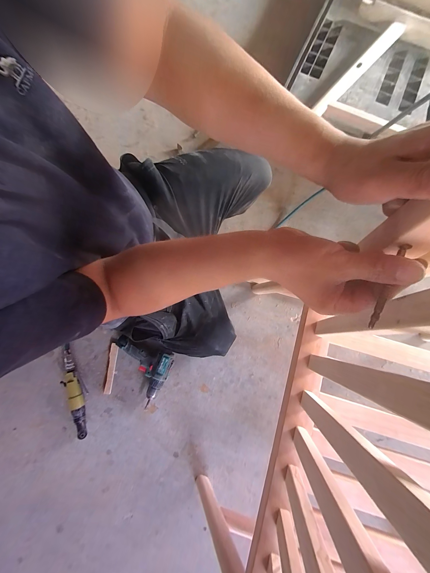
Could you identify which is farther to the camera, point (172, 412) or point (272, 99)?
point (172, 412)

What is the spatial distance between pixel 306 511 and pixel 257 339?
1.703 feet

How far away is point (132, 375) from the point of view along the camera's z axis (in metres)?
0.74

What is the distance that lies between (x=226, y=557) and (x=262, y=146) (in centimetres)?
76.3

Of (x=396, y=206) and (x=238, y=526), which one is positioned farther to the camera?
(x=238, y=526)

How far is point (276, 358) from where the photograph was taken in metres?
0.77

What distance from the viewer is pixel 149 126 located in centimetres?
91.0

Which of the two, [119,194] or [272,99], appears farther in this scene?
[119,194]

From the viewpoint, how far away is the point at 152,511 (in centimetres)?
68.5

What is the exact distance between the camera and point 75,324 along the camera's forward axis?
25.2 cm

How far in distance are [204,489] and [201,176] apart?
88.2 centimetres

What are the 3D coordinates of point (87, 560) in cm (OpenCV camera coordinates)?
(-37.5, 80.6, 63.0)

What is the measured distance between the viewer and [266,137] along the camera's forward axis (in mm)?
235

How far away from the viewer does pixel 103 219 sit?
303 millimetres

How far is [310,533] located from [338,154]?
409 mm

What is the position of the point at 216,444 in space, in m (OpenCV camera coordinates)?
(0.004, 0.522, 0.708)

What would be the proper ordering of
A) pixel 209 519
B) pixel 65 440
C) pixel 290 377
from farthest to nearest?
pixel 65 440
pixel 209 519
pixel 290 377

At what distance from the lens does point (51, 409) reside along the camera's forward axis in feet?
2.30

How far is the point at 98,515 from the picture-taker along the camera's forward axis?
0.67 metres

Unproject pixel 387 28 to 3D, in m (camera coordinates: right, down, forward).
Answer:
(0.647, -0.970, 0.805)

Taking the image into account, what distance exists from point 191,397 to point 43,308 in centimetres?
63.9

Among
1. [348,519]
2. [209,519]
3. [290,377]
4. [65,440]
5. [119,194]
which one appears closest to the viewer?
[348,519]

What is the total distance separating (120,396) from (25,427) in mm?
293
